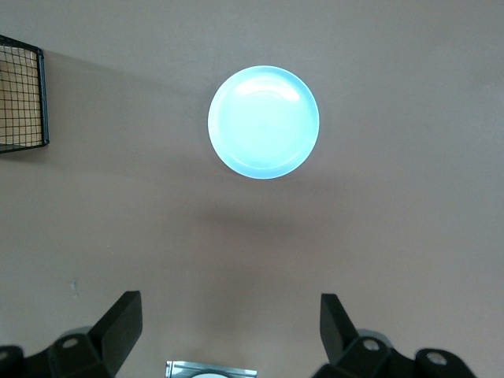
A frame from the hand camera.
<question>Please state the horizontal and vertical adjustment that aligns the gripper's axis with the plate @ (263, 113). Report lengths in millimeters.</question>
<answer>right 30 mm, up 147 mm</answer>
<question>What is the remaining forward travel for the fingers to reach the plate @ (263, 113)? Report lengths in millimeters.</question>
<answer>around 372 mm</answer>
